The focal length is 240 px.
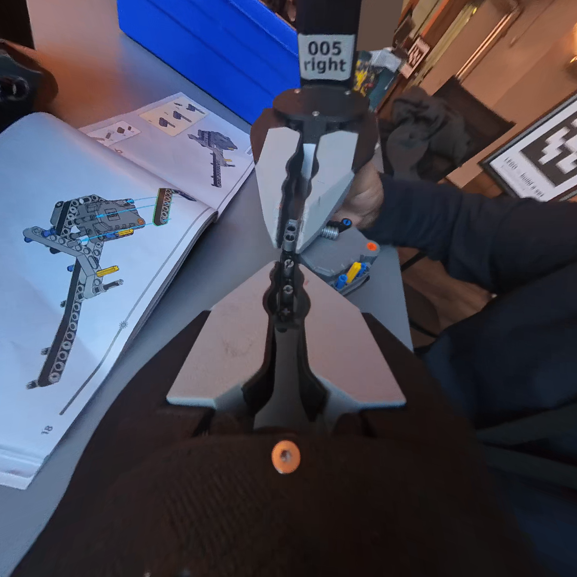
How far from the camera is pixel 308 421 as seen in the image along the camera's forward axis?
163 mm

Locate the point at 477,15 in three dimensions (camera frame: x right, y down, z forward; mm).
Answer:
(3780, -5479, 4852)

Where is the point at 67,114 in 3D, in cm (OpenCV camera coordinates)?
(-18.6, -14.6, 20.4)

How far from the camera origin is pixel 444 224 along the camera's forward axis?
1.080ft

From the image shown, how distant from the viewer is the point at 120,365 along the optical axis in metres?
0.13

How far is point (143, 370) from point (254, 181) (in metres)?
0.26

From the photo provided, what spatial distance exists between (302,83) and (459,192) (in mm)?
261

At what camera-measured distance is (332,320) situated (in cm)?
9.1

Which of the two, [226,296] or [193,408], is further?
[226,296]

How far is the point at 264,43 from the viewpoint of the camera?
29.1 centimetres

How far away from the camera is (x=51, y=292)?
5.03 inches

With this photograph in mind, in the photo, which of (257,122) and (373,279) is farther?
(373,279)

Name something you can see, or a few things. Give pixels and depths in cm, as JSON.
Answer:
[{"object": "blue bin", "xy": [212, 47], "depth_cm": 30.8}, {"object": "grey Lego assembly", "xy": [340, 259], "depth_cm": 14.5}, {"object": "open instruction booklet", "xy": [93, 249], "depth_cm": 13.9}, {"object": "black holed Lego beam", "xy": [287, 290], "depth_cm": 12.8}]

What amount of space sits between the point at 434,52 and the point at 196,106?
7006 millimetres

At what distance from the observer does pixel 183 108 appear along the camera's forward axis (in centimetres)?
29.8

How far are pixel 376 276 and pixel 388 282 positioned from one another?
20 millimetres

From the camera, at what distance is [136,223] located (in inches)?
6.02

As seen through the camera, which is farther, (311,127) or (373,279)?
(373,279)
